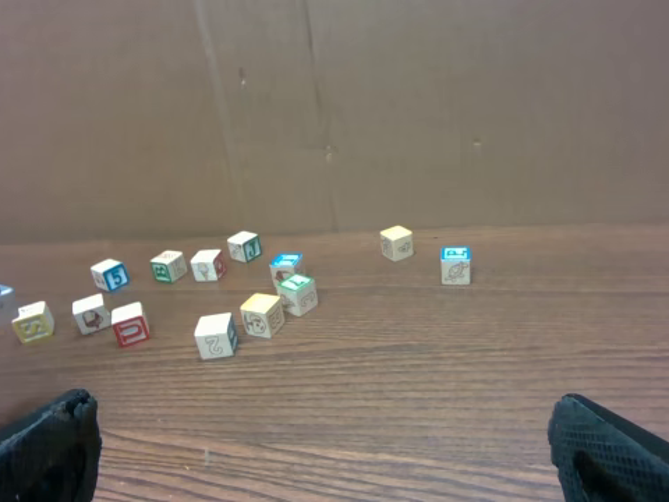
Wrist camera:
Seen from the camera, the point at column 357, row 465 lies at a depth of 0.30 m.
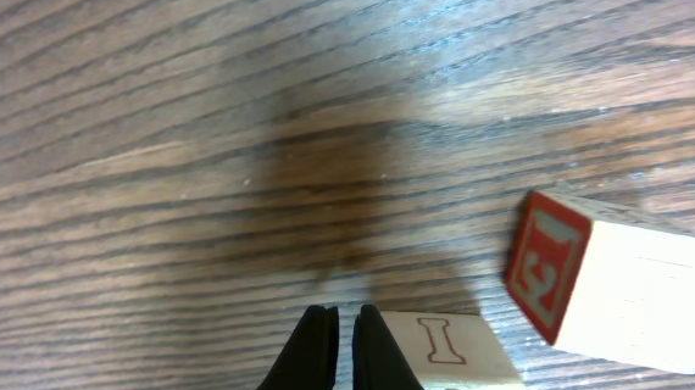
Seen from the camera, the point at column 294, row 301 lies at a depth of 0.12 m.
